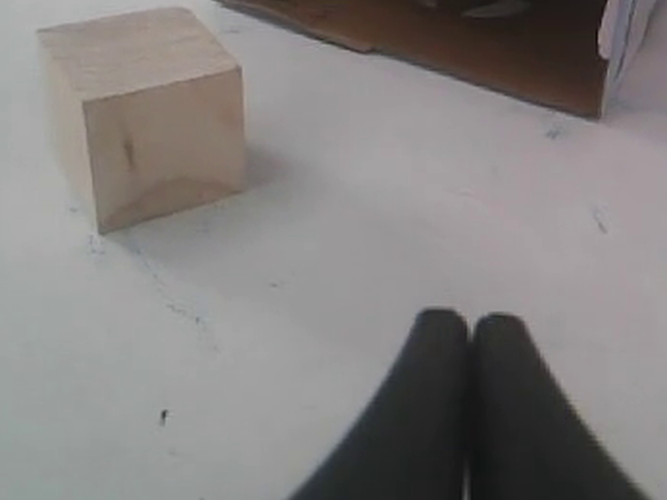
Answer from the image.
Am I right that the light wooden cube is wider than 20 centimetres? No.
